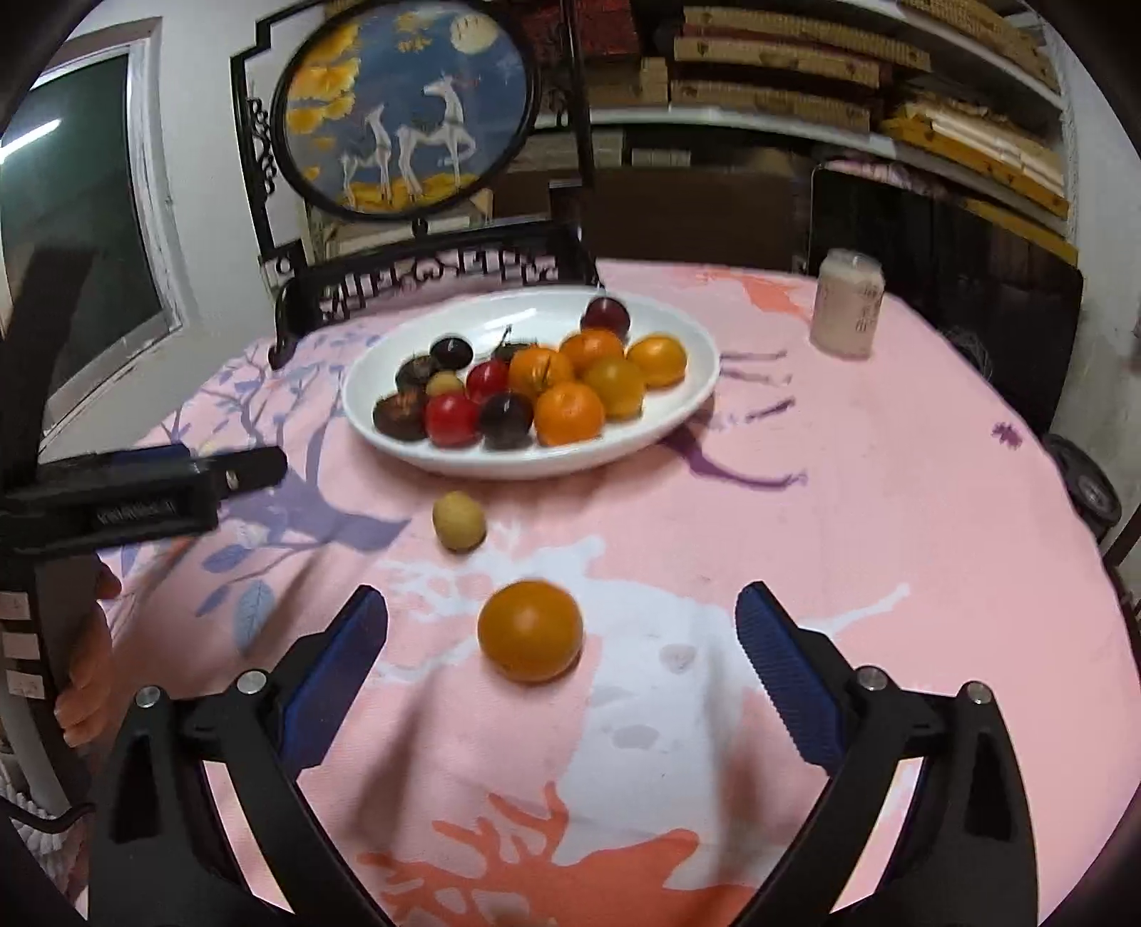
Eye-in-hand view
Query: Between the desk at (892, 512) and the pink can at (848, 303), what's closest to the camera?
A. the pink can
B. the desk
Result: B
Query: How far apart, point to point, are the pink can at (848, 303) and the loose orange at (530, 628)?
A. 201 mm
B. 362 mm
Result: B
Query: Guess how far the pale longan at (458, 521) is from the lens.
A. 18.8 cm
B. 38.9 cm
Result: A
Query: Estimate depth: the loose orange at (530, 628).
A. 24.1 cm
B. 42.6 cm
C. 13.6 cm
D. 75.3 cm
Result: C
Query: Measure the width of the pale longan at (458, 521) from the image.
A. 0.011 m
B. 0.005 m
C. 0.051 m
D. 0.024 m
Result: D
